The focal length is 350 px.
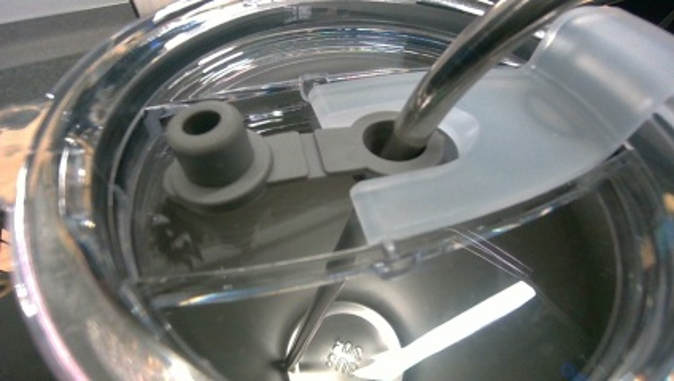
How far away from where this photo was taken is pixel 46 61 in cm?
121.9

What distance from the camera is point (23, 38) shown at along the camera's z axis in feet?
4.16

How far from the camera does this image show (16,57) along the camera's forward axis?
1214 mm

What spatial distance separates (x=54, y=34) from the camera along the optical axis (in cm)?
129.1

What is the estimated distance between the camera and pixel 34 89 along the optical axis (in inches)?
44.90
